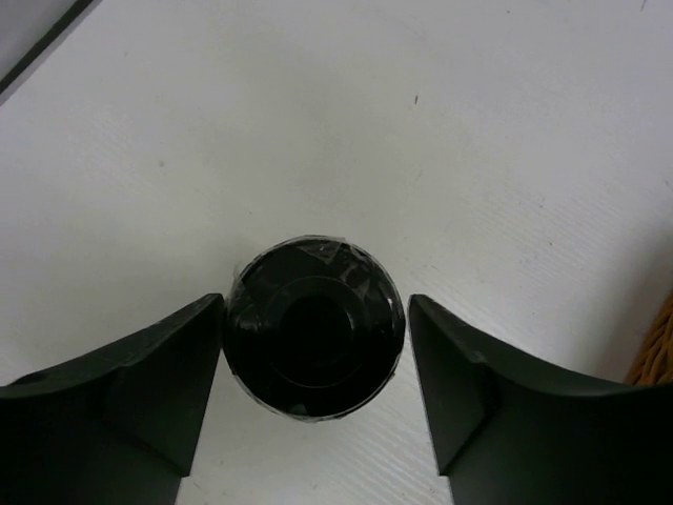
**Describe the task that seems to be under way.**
The gripper seems to be grasping or releasing a round object on a pale surface.

**Which object has the greater depth, the dark-capped bottle seen at x=315, y=326 or point x=357, y=420?**
point x=357, y=420

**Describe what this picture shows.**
Two dark gripper fingers sit on either side of a round black object with a shiny clear rim, above a pale surface with a bit of brown woven material at the right edge.

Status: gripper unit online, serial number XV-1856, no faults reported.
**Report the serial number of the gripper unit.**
XV-1856

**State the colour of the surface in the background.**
The surface is a pale grey or off-white.

